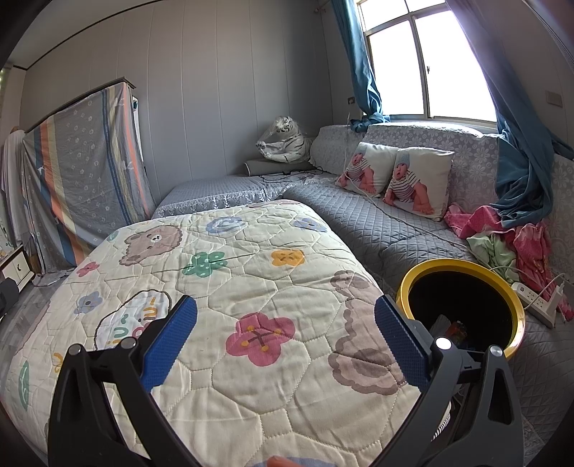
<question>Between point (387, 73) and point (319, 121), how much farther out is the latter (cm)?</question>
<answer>86</answer>
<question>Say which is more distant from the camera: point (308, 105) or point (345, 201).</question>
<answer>point (308, 105)</answer>
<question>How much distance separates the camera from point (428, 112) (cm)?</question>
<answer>134</answer>
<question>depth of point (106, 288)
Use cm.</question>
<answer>34</answer>
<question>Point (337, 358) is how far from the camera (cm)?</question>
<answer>20</answer>
